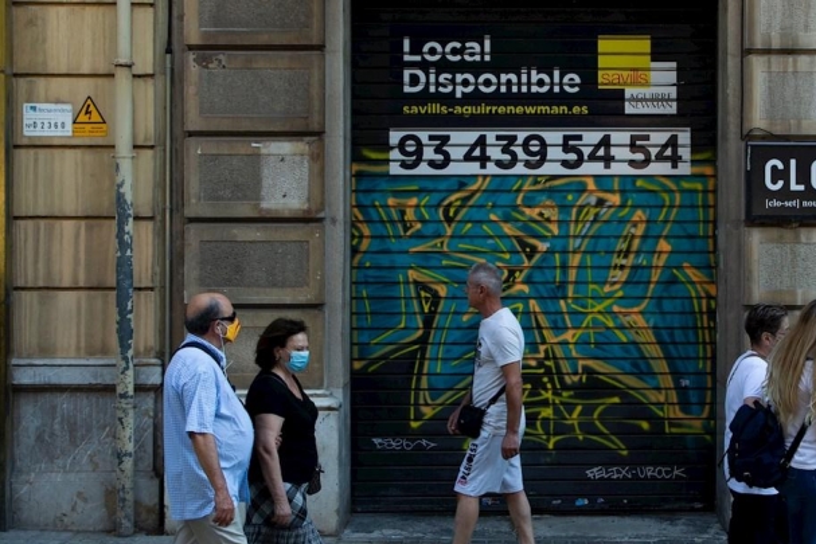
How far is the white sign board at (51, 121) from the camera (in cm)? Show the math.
Edge pixels: (22, 119), (73, 119)
True span ≈ 34.3 cm
Span in pixels = 73 - 22 = 51 px
Focal length ≈ 1380 px
Distance = focal length * true span / span in pixels = 1380 * 34.3 / 51 = 928.1 cm
